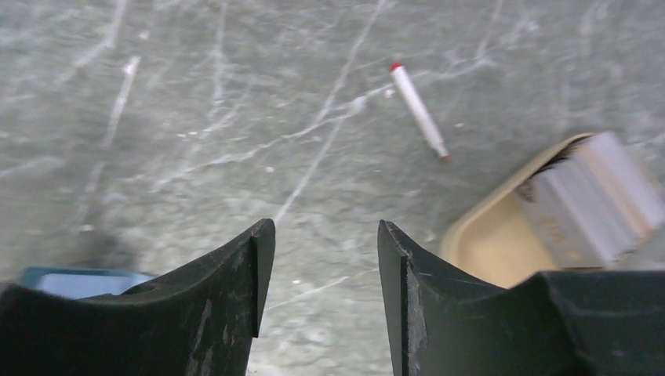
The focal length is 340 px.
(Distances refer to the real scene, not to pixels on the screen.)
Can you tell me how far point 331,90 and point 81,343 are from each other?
323mm

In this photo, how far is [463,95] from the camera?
0.346 meters

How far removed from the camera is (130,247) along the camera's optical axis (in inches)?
12.31

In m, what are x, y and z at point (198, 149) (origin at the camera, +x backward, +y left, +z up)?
(-0.330, 0.136, 0.036)

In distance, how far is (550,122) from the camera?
343 mm

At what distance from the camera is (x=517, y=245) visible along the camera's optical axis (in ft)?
1.043

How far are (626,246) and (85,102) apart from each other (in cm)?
50.0

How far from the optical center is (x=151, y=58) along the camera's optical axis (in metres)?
0.345

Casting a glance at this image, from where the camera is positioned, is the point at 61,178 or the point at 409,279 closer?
the point at 409,279

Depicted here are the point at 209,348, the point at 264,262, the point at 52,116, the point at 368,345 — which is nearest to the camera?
the point at 209,348

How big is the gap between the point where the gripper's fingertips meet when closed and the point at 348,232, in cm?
17.3

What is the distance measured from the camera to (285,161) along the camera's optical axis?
33.0cm

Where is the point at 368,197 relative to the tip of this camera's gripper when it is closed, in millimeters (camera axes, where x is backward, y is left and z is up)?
(-177, -35, 8)

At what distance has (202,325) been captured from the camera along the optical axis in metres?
0.071

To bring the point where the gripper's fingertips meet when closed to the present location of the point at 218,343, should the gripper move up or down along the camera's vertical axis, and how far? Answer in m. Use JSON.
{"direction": "down", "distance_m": 0.019}

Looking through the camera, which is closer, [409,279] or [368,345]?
[409,279]

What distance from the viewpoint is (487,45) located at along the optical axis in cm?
35.6

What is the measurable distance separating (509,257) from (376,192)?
13.7 centimetres

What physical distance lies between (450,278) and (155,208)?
12.24 inches

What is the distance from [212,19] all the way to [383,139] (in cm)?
21.9

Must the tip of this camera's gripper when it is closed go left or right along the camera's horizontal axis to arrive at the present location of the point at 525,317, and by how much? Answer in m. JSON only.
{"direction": "right", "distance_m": 0.026}

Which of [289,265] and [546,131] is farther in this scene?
[546,131]

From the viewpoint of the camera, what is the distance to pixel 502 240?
0.318 meters

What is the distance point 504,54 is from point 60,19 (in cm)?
46.4

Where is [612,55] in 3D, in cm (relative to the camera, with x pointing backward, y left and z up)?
(-35.8, -29.0, 13.9)

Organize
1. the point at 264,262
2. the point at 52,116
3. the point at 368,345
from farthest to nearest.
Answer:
the point at 52,116 > the point at 368,345 > the point at 264,262

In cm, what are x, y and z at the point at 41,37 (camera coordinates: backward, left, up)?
(-34.6, 30.6, 15.3)
